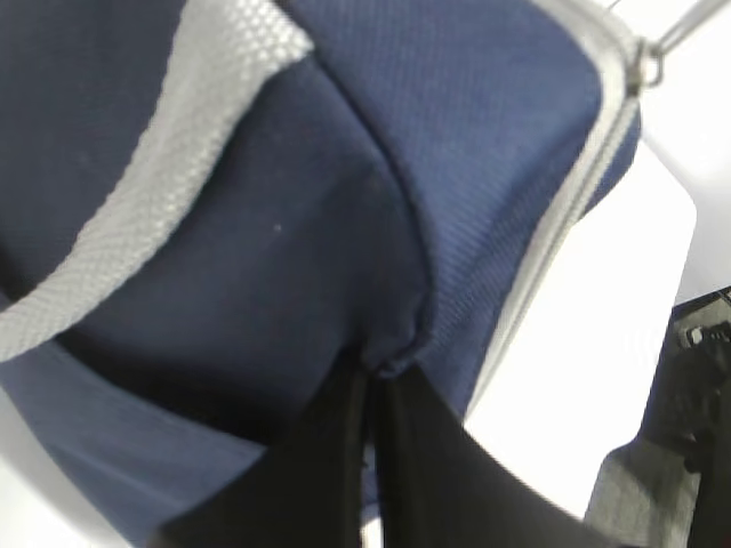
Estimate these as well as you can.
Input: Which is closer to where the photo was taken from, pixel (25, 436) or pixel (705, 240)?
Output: Pixel (25, 436)
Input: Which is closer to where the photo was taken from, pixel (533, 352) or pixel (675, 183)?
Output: Pixel (533, 352)
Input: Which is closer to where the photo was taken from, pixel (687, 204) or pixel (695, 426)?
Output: Pixel (687, 204)
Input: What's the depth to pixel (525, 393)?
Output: 16.2 inches
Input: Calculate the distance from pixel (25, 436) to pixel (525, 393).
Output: 12.3 inches
